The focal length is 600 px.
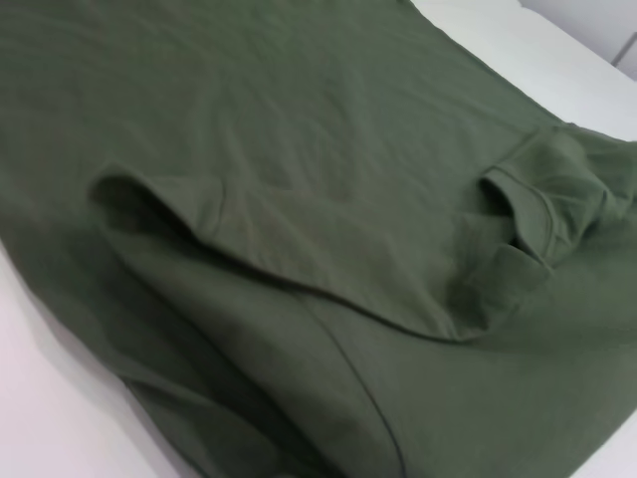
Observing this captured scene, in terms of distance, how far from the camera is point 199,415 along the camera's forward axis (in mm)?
225

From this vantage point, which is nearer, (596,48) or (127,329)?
(127,329)

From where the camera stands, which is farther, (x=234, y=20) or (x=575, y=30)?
(x=575, y=30)

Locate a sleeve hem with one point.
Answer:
(532, 213)

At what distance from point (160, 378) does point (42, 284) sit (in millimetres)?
62

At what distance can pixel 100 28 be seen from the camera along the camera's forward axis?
395 millimetres

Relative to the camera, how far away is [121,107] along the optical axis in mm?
343

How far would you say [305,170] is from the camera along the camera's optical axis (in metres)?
0.363

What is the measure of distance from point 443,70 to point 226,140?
28.9 centimetres

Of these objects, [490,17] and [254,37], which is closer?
[254,37]

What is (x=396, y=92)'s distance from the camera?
0.491 metres

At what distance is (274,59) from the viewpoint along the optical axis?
457 millimetres

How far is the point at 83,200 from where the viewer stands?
0.278 meters

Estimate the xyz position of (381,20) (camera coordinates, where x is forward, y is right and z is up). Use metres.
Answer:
(0.601, 0.069, 0.220)

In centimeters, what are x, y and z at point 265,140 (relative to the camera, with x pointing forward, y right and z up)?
(37.2, -2.9, 6.3)

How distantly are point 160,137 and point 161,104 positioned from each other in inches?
1.37

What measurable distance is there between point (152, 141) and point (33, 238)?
9.8 centimetres

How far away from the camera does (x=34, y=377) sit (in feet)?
0.699

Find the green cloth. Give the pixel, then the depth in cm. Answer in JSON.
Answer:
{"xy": [300, 149], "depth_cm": 37.8}
